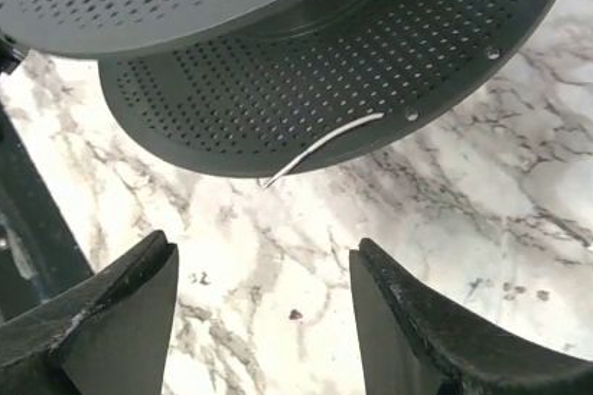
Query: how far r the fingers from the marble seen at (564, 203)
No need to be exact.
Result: ~22 cm
